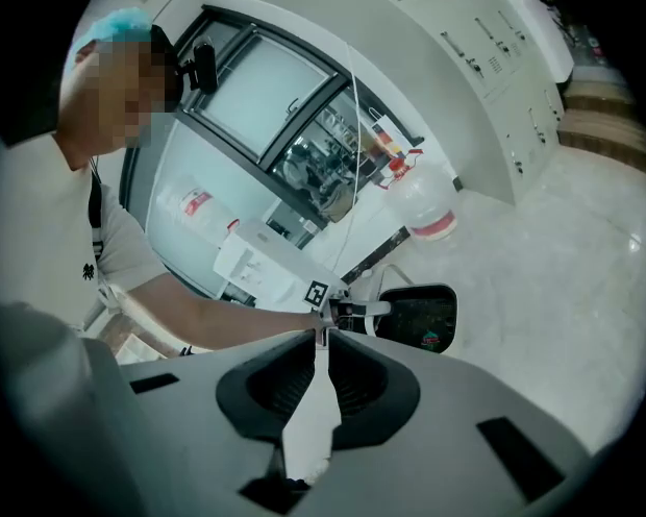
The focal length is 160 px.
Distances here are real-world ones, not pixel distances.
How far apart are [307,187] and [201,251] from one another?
4.207 ft

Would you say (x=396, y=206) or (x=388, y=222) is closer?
(x=396, y=206)

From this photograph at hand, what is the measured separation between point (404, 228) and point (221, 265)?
3.628 ft

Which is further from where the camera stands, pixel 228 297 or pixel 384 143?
pixel 228 297

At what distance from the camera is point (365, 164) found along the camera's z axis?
0.828 metres

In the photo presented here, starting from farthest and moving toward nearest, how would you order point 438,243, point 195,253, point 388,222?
point 195,253
point 388,222
point 438,243

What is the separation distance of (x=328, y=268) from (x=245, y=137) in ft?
3.786

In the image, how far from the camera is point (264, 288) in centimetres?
85.4

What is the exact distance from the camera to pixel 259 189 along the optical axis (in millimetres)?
1117

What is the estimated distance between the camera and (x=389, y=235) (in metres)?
0.965

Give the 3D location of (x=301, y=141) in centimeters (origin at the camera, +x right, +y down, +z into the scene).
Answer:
(-16.0, -88.1, 101.2)

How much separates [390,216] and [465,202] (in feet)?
1.671

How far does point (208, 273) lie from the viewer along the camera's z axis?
157.7 centimetres

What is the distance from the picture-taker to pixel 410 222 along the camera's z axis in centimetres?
61.7

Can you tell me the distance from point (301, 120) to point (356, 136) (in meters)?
0.468

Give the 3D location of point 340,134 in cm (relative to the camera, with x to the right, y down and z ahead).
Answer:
(13.6, -97.5, 104.8)

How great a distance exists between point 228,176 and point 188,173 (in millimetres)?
430

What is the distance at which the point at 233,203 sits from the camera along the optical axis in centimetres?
117.0

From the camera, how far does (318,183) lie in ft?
3.987

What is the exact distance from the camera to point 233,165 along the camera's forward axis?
1.002 meters

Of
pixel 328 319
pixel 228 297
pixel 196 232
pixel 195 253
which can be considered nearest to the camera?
pixel 328 319

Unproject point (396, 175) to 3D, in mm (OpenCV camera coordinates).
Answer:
(291, -328, 548)

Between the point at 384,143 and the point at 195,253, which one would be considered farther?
the point at 195,253
